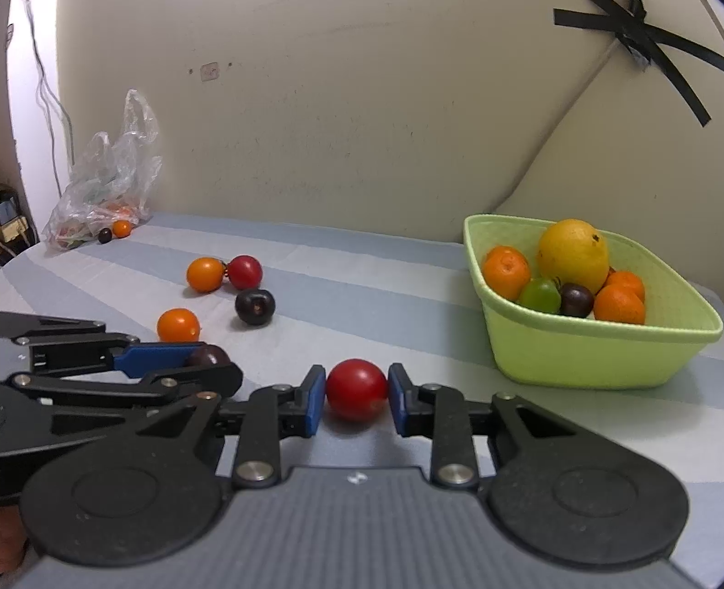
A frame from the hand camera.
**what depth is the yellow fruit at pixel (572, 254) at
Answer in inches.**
8.4 in or so.

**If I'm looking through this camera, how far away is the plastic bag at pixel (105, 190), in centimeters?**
41.2 cm.

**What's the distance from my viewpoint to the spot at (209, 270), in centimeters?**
I'd say 26.2 cm.

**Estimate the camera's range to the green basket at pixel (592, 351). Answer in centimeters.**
Approximately 13.5 cm.

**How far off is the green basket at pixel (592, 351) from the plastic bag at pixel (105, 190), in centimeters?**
That's roughly 61.9 cm.

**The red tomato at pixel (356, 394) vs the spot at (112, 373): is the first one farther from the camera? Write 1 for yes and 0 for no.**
0

